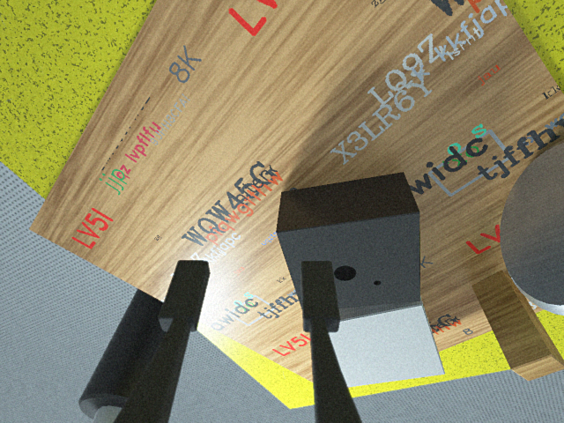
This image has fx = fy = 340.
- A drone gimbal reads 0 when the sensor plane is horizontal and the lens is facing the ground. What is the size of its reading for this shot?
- about 38 degrees
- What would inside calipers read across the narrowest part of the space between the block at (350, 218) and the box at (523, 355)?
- about 5.8 centimeters
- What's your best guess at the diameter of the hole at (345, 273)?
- about 1.3 centimeters
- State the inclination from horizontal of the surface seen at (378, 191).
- about 90 degrees
